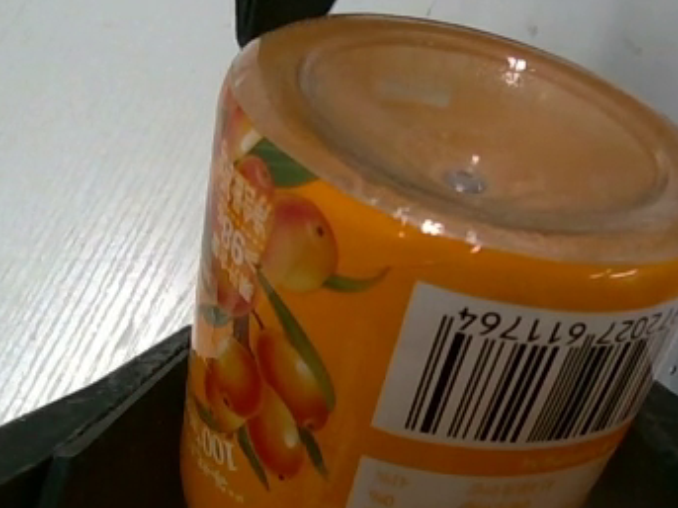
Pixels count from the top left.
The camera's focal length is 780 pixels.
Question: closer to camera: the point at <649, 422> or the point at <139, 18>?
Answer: the point at <649, 422>

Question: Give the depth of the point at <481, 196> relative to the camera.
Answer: 8.2 cm

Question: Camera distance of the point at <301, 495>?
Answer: 8.8 cm

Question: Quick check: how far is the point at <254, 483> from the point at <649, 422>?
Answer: 4.8 cm

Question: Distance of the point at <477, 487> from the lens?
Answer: 8.4 cm

